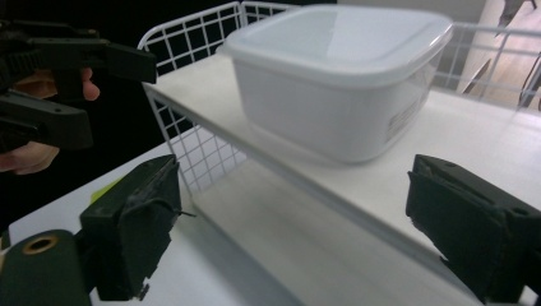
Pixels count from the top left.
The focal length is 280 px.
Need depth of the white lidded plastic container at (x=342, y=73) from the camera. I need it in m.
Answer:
0.131 m
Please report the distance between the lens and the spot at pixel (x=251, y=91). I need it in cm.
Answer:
19.2 cm
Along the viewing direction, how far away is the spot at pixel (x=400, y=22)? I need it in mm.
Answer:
186 mm
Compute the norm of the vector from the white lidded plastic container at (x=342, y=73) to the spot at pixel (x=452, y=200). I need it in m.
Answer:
0.079 m
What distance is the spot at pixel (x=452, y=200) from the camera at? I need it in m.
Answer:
0.072 m
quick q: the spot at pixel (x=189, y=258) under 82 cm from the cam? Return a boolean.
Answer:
true
